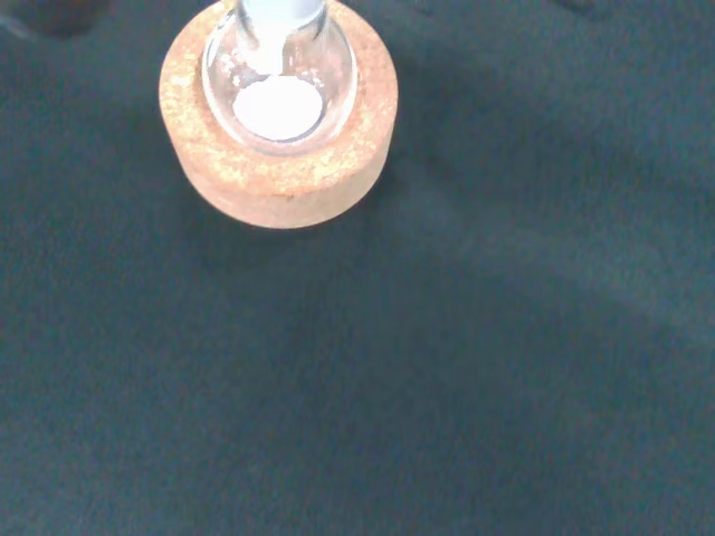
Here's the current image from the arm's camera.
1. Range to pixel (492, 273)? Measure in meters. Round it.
0.24m
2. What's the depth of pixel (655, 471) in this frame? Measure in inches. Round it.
9in
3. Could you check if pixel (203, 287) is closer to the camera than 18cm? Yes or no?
no
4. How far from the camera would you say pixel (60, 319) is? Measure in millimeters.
224mm
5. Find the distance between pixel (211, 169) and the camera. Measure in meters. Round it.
0.21m
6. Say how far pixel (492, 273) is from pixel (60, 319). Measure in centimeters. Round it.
15cm
